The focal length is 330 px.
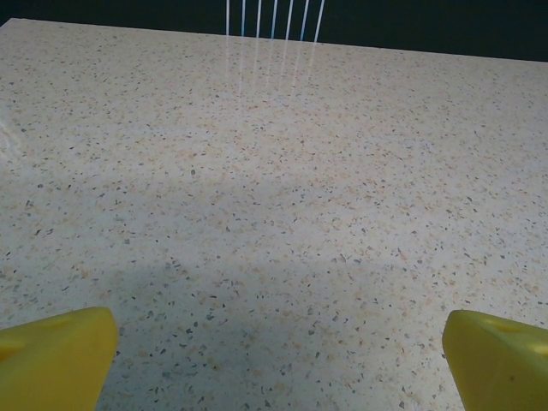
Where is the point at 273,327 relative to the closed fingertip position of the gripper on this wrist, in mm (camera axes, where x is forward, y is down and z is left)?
(79, 29, 1)

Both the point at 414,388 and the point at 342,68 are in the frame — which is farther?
the point at 342,68

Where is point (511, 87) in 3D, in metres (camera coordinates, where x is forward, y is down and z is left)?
(0.398, -0.141, -0.287)

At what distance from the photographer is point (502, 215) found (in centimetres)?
24.8

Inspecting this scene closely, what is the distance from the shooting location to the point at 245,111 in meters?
0.301

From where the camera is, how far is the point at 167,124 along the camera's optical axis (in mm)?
276

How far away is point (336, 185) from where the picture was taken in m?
0.249

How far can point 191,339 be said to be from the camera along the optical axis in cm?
16.4

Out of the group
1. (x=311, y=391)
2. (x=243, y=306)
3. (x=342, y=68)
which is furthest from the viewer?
(x=342, y=68)

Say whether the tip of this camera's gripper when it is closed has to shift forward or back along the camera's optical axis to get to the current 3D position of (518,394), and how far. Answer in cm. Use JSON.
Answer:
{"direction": "back", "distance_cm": 2.7}

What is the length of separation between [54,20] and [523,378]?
0.500 metres

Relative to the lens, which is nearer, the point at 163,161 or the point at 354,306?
the point at 354,306

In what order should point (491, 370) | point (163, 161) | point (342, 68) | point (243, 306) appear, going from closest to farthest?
point (491, 370), point (243, 306), point (163, 161), point (342, 68)

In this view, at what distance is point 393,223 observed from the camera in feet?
0.754

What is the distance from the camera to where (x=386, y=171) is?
10.49 inches

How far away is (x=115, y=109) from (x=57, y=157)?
6.8 cm

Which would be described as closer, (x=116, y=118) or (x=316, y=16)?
(x=116, y=118)

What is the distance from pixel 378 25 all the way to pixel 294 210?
31.5 cm

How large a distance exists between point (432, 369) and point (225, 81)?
0.293 m

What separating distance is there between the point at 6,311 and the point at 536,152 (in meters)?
0.419

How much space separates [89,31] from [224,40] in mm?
152

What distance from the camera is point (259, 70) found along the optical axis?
1.165ft

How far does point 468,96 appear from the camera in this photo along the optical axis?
1.214 ft

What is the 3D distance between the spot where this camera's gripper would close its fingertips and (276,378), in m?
0.079

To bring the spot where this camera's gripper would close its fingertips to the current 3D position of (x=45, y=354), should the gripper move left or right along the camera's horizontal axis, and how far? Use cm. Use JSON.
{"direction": "left", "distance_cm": 4.8}

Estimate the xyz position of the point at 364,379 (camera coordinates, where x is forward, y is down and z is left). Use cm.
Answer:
(16.0, 8.5, -4.4)

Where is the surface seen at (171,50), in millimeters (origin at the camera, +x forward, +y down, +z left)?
(364, -170, 112)
